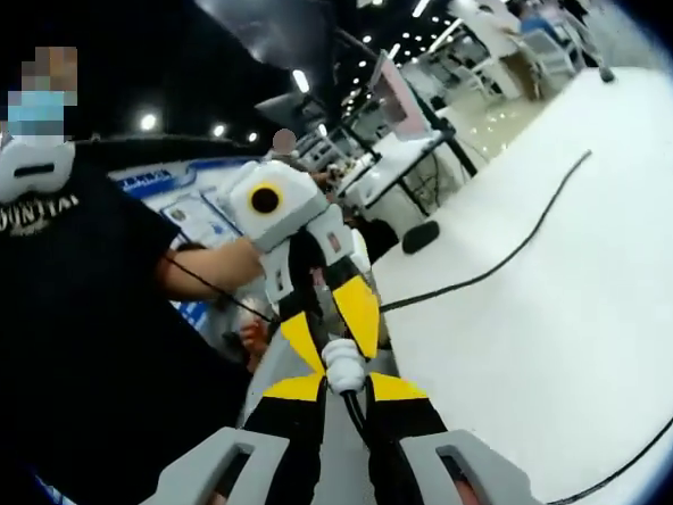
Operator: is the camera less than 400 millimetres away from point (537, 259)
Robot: yes
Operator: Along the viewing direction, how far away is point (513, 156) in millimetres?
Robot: 447
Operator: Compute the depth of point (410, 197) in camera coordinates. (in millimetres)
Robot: 1541
